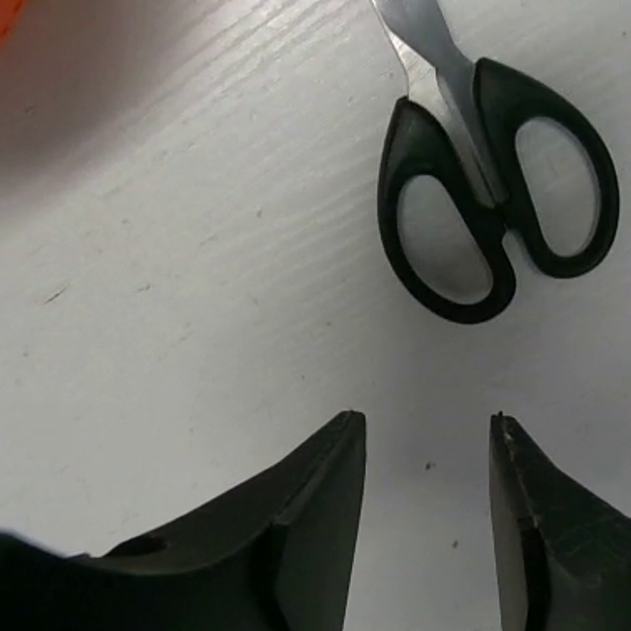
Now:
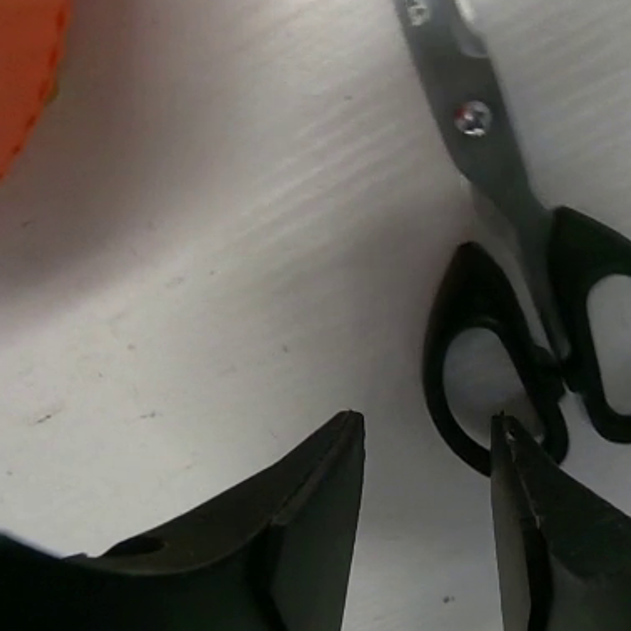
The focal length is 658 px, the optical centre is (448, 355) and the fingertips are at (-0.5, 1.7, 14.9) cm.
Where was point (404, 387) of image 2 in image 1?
[366, 244]
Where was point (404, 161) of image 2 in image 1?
[344, 28]
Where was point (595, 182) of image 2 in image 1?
[510, 37]
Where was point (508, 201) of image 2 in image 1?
[436, 57]
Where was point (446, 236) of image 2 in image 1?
[386, 94]
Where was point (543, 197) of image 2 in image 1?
[467, 52]
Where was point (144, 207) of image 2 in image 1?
[129, 87]
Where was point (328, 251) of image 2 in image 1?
[288, 117]
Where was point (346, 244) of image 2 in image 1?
[303, 110]
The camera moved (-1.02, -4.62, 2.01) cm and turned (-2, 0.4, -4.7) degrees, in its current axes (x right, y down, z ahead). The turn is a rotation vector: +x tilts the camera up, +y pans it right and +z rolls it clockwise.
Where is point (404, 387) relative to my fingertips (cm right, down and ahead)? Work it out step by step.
Match in image 1: (366, 244)
Lens distortion: small
Corrected for the turn = (366, 244) rotated by (2, -0.4, 4.7) degrees = (371, 214)
Disparity in y = 214 - 387 = -173 px
Pixels from centre = 214 - 355 = -141 px
Depth = (focal length * move down - pixels from centre * move ahead) / disparity = (658 * (-4.62) - (-141) * 2.01) / (-173) = (-3039.96 - (-283.41)) / (-173) = -2756.55 / (-173) = 15.9 cm
Right of the camera = (x - centre x) * depth / focal length = (404 - 448) * 15.9 / 658 = -1.1 cm
Down from the camera = (y - centre y) * depth / focal length = (387 - 355) * 15.9 / 658 = 0.8 cm
From the fingertips = (right, down, depth) - fingertips = (-1.1, 0.8, 15.9) - (-0.5, 1.7, 14.9) = (-0.6, -0.9, 1.0) cm
Between the fingers? maybe
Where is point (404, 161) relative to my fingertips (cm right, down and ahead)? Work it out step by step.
Match in image 1: (344, 28)
Lens distortion: small
Corrected for the turn = (344, 28) rotated by (2, -0.4, 4.7) degrees = (366, -9)
Disparity in y = -9 - 161 = -170 px
Pixels from centre = -9 - 355 = -364 px
Depth = (focal length * move down - pixels from centre * move ahead) / disparity = (658 * (-4.62) - (-364) * 2.01) / (-170) = (-3039.96 - (-731.64)) / (-170) = -2308.32 / (-170) = 13.6 cm
Right of the camera = (x - centre x) * depth / focal length = (404 - 448) * 13.6 / 658 = -0.9 cm
Down from the camera = (y - centre y) * depth / focal length = (161 - 355) * 13.6 / 658 = -4.0 cm
From the fingertips = (right, down, depth) - fingertips = (-0.9, -4.0, 13.6) - (-0.5, 1.7, 14.9) = (-0.4, -5.7, -1.3) cm
Between the fingers? no
